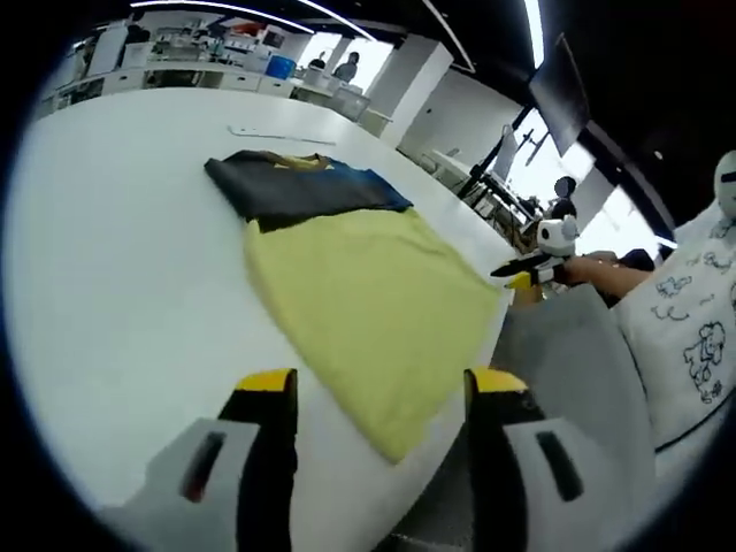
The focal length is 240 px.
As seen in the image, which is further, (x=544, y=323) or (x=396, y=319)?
(x=544, y=323)

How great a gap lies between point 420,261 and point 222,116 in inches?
22.43

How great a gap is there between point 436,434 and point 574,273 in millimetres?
425

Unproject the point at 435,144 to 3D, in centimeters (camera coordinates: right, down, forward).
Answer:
(122.5, -271.5, 467.8)

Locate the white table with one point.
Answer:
(127, 266)

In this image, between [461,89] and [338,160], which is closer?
[338,160]

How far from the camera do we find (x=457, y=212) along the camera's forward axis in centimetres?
69.0

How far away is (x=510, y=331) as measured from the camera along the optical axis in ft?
1.183

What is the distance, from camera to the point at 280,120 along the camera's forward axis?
21.75 inches

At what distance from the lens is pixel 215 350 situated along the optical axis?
0.128 metres

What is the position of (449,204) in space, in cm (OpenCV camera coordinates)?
(21.5, -19.9, 70.3)

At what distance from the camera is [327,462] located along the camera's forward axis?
0.372 ft

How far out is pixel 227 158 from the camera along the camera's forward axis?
0.279 meters

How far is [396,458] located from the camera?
134 millimetres

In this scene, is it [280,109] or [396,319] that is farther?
[280,109]

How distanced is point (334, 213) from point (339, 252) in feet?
0.261

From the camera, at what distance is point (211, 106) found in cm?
43.0

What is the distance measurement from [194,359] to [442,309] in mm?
263
